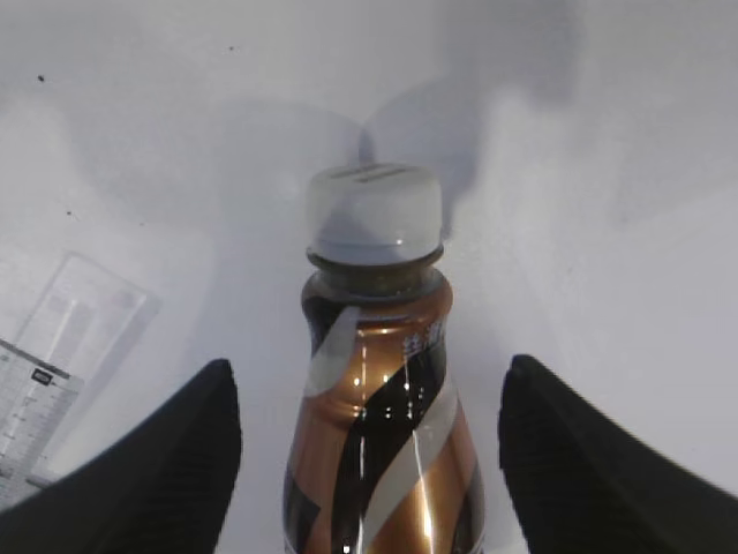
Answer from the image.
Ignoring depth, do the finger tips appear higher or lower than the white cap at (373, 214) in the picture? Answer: Lower
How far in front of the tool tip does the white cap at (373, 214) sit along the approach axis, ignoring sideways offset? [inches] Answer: 0.6
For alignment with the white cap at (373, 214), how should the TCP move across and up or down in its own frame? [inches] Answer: right: 0.1, then up: 1.2
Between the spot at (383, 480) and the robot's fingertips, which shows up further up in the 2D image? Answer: The robot's fingertips
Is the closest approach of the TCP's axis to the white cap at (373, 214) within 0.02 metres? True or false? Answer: False
